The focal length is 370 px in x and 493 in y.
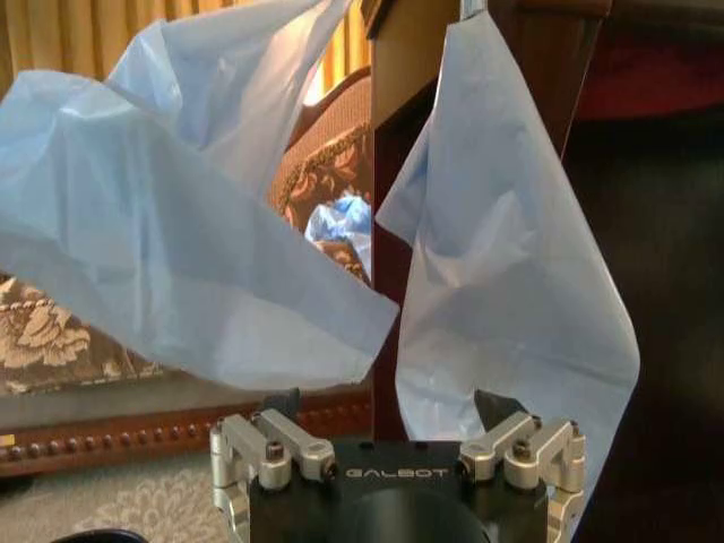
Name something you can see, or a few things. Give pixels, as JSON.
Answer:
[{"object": "bag", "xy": [510, 294]}]

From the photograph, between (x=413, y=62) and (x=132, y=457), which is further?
(x=132, y=457)

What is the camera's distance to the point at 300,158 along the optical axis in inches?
70.69

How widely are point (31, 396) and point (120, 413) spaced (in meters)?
0.19

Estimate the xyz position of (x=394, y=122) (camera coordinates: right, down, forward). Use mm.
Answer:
(42, -174, 547)

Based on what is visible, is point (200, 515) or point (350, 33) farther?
point (350, 33)

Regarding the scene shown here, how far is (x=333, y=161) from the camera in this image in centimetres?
157.5

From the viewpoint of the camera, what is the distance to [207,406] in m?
0.97

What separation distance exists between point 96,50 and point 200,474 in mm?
2031

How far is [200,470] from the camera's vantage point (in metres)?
1.02

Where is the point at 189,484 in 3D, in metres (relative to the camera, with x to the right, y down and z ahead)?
(-0.467, 0.408, 0.968)

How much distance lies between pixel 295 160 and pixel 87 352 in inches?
45.49

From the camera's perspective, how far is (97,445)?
912mm

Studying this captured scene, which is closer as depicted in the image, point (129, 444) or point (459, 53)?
point (459, 53)

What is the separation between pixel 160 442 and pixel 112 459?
0.382 ft

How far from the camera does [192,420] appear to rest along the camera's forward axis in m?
0.96

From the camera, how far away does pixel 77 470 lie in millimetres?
1017

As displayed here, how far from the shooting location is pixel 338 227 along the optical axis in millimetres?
1295
